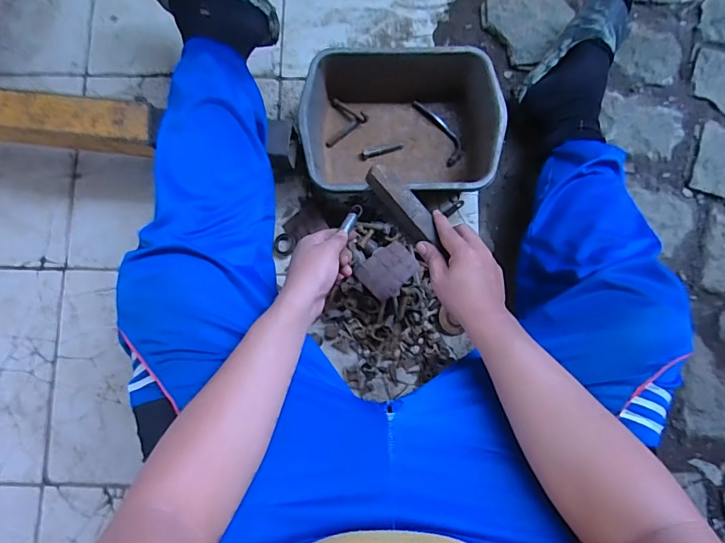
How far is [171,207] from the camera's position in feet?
1.75

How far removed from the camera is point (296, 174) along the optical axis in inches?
32.40

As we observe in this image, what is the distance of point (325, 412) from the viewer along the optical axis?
18.62 inches

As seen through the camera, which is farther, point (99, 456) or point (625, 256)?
point (99, 456)

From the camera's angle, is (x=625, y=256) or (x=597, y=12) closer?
(x=625, y=256)

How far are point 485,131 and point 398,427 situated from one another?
532mm

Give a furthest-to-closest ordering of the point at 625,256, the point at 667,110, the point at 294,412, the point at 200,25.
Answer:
the point at 667,110, the point at 200,25, the point at 625,256, the point at 294,412

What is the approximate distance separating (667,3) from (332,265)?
855mm

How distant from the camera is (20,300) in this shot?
0.80m

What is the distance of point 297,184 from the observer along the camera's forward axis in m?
0.82

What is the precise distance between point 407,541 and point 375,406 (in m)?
0.15

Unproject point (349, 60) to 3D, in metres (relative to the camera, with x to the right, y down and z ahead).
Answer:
(-0.024, -0.385, 0.767)

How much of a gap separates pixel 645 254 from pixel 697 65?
53.5cm

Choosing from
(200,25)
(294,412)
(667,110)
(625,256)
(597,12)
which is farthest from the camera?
(667,110)

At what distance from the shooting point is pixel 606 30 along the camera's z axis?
27.92 inches

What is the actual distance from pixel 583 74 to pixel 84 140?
33.87 inches

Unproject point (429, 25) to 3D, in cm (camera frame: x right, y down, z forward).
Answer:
(13.5, -49.6, 84.9)

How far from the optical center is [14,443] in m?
0.78

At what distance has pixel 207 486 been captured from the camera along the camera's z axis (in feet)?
1.23

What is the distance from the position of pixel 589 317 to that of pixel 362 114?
0.55m

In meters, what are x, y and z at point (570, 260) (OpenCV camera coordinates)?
(0.288, -0.015, 0.584)

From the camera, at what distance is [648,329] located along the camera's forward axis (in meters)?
0.48
